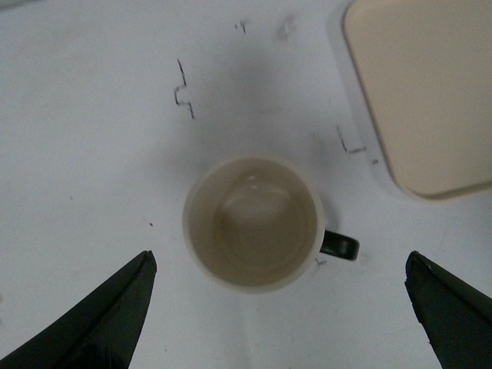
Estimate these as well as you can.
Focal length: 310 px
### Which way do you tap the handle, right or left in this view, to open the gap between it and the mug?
right

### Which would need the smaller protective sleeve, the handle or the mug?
the handle

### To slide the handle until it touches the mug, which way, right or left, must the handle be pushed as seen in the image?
left

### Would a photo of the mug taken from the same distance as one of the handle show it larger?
yes

